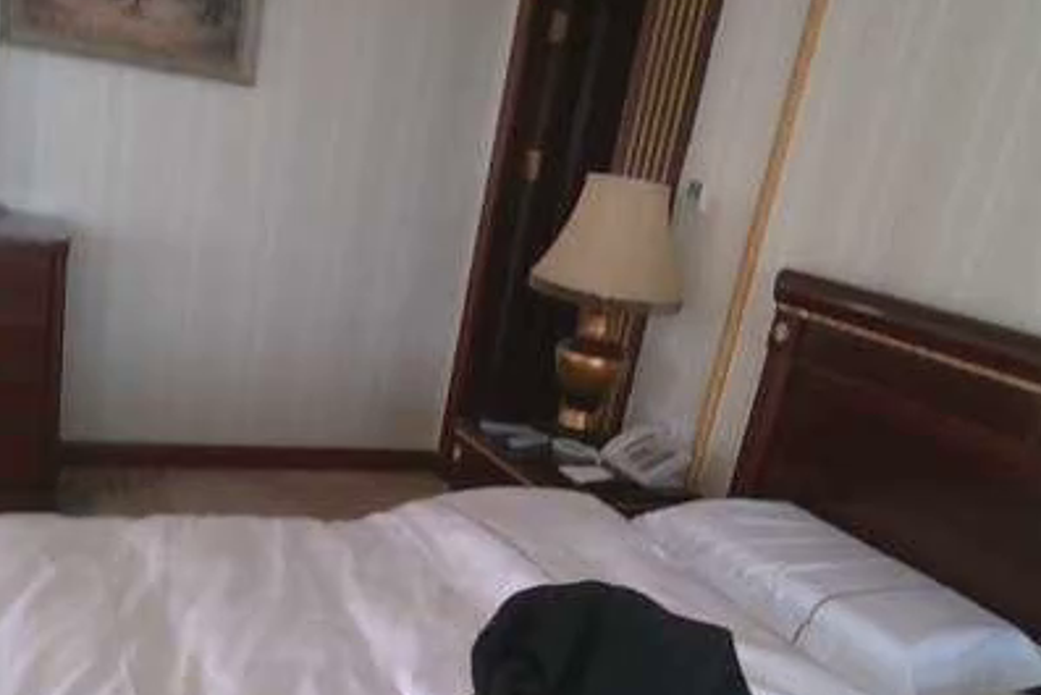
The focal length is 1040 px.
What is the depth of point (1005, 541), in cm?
199.6
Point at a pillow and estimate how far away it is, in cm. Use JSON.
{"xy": [871, 620], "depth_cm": 186.3}
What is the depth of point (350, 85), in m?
3.63
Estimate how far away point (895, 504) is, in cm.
222.8
